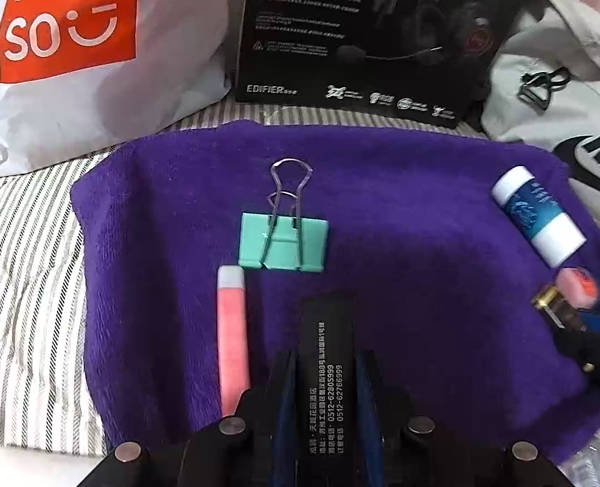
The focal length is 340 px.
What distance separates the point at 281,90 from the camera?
259 millimetres

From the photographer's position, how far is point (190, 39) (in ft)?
0.600

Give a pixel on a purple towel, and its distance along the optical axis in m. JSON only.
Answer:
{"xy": [413, 232], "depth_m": 0.200}

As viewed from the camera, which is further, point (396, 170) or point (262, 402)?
point (396, 170)

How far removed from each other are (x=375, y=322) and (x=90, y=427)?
146 mm

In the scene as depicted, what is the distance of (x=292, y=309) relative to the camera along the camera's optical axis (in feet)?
0.521

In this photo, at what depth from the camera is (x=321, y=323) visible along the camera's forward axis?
0.408ft

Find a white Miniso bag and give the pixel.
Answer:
(67,14)

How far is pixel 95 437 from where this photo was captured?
114 mm

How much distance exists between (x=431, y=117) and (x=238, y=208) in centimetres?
21.2

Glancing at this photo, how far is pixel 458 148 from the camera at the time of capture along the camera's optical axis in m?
0.221

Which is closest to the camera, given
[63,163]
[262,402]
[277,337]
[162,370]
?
[262,402]

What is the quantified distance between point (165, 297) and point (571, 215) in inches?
11.81

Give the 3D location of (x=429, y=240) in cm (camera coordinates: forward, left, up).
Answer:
(19.9, -7.9, 0.3)

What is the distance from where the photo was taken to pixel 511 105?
10.25 inches

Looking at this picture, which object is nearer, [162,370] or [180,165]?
[162,370]

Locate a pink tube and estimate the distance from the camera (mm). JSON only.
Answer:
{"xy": [233, 337], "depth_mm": 132}

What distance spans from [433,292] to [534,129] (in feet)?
0.709

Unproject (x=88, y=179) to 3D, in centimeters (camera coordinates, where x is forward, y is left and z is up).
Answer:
(15.4, 11.2, 3.6)

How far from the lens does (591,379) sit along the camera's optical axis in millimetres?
150

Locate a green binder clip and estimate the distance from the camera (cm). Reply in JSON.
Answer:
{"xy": [284, 242], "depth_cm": 16.7}
